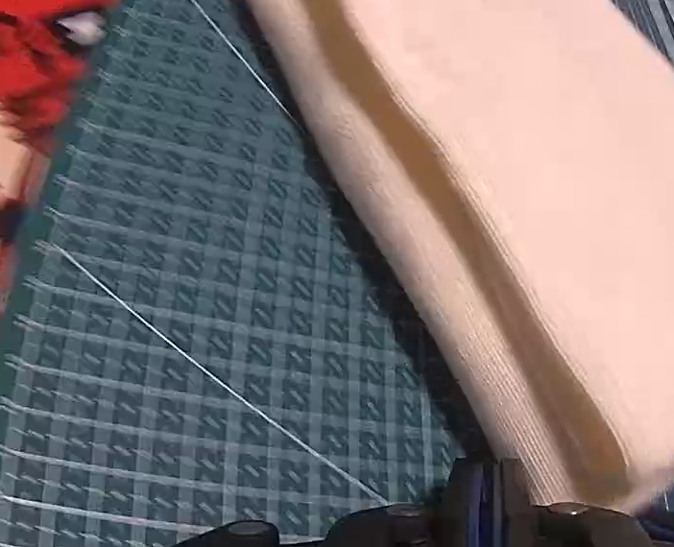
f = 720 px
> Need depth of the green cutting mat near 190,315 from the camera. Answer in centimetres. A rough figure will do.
18 cm.
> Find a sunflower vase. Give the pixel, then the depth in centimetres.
This image doesn't seem to have a sunflower vase in it.
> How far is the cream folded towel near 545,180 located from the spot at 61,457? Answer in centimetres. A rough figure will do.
14 cm.
